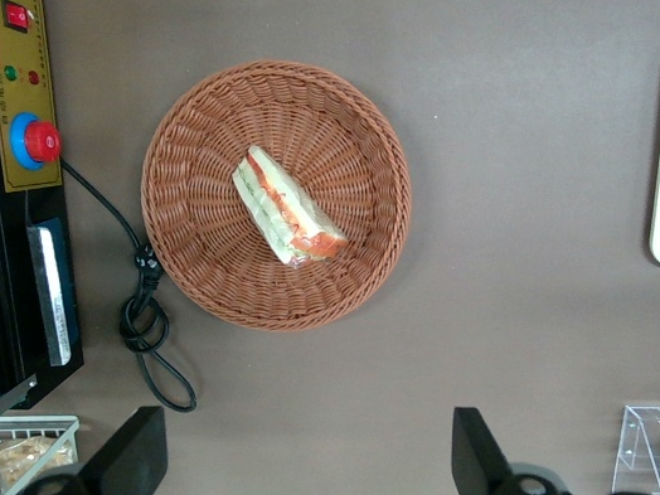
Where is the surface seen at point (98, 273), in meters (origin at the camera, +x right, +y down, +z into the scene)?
(-0.287, 0.033, 0.617)

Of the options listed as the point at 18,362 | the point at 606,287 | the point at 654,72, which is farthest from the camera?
the point at 606,287

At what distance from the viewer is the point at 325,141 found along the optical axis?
0.553 metres

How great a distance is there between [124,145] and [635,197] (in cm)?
60.8

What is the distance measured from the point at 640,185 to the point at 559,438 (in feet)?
1.132

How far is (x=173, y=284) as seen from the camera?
0.615 meters

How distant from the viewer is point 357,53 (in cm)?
54.9

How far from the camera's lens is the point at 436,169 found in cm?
57.1

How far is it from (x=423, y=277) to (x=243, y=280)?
0.721ft

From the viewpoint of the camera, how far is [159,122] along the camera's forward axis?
0.575m

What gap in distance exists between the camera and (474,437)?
12.4 centimetres

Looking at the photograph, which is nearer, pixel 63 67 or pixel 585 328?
pixel 63 67

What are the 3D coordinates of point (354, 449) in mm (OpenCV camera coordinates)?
(33, 274, 655)

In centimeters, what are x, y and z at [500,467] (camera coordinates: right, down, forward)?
(4.0, 5.2, 11.1)

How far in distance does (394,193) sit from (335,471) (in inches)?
15.60

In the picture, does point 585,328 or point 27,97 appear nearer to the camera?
point 27,97

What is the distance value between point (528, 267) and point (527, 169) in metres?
0.120

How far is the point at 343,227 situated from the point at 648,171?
1.199 ft

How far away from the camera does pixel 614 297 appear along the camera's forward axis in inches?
23.40

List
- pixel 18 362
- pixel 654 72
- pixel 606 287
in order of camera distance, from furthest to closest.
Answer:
pixel 606 287 → pixel 654 72 → pixel 18 362

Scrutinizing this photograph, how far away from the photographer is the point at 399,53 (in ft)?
1.793

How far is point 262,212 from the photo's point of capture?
1.643 ft
